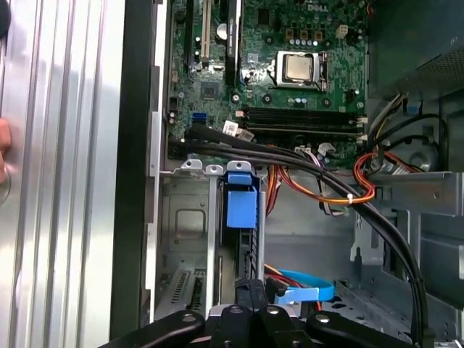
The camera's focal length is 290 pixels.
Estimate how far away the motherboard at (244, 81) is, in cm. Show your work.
Physical span ≈ 24.5 cm
Endpoints: (169, 80), (365, 83)
Apparent span = √((365 − 169)² + (83 − 80)²) = 196 px
Depth = focal length × physical span / apparent span = 290 × 24.5 / 196 = 36.2 cm
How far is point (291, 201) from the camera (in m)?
0.37
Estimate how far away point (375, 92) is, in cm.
35.6
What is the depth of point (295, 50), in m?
0.36
